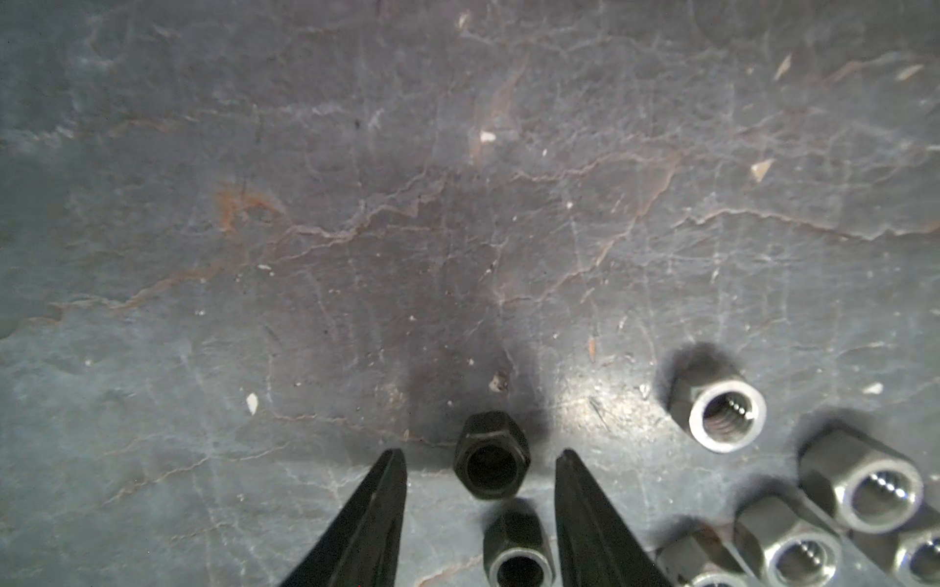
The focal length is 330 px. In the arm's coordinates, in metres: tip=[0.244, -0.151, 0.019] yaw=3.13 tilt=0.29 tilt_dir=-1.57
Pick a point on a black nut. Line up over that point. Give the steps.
Black nut: at (491, 457)
Spot straight below the gripper: (473, 466)
Error right in the image: about 0.006 m
Error up in the image: about -0.001 m
Image right, in the arm's axes = (cos(yaw), sin(yaw)) = (cos(3.13), sin(3.13)) = (-1.000, 0.012)
Image up, in the arm's axes = (-sin(yaw), cos(yaw)) = (-0.012, -1.000)
Move = error right * image right + error up * image up = 0.006 * (-1.000, 0.012) + (-0.001) * (-0.012, -1.000) = (-0.006, 0.001) m
Goal = tip + move = (0.244, -0.151) + (-0.006, 0.001) = (0.238, -0.150) m
Distance to move = sqrt((-0.006)^2 + 0.001^2) = 0.006 m
Lined up before moving (within 0.02 m)? 0.006 < 0.02, so yes
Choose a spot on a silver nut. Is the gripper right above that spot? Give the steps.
Silver nut: at (859, 482)
Spot straight below the gripper: (473, 466)
Error right in the image: about 0.111 m
Error up in the image: about -0.003 m
Image right, in the arm's axes = (cos(yaw), sin(yaw)) = (cos(3.13), sin(3.13)) = (-1.000, 0.012)
Image up, in the arm's axes = (-sin(yaw), cos(yaw)) = (-0.012, -1.000)
Move = error right * image right + error up * image up = 0.111 * (-1.000, 0.012) + (-0.003) * (-0.012, -1.000) = (-0.111, 0.004) m
Goal = tip + move = (0.244, -0.151) + (-0.111, 0.004) = (0.133, -0.147) m
Distance to move = sqrt((-0.111)^2 + 0.004^2) = 0.111 m
Lined up (within 0.02 m)? 0.111 >= 0.02, so no
